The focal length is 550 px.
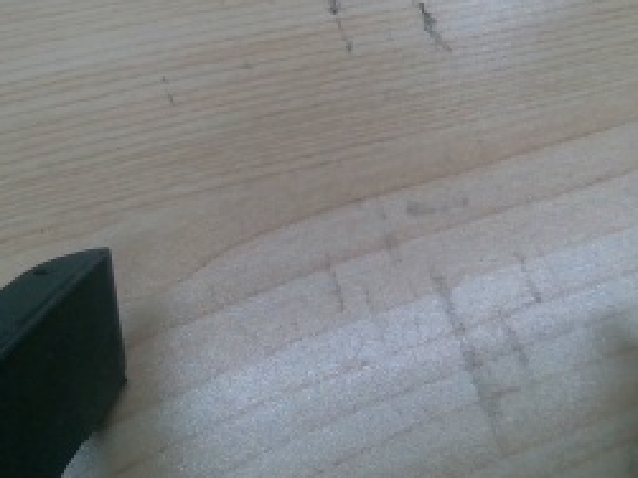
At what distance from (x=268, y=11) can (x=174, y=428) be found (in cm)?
9.8

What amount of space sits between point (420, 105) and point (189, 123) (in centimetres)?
5.1

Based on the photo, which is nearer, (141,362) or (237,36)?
(141,362)

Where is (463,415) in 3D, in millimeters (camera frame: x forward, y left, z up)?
(94, -25, -30)

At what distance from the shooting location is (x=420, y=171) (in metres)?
0.12

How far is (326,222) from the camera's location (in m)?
0.11

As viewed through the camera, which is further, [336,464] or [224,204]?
[224,204]

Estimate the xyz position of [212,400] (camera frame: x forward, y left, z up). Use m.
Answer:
(0.096, 0.018, -0.028)

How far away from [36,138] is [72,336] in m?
0.07

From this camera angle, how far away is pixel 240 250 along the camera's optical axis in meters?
0.11

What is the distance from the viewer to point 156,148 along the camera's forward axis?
11.9 cm

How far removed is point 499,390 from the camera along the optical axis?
95mm

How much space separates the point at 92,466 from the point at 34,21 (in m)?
0.11

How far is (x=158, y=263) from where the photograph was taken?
0.11 metres

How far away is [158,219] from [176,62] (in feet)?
0.14

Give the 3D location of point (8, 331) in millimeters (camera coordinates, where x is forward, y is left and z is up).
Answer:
(64, 36, -11)

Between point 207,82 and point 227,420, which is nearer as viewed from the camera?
point 227,420

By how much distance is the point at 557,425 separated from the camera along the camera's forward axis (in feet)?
0.30

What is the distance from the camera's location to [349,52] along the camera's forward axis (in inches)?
5.09

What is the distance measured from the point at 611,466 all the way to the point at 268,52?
10.9 cm

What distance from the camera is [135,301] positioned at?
10.4 cm
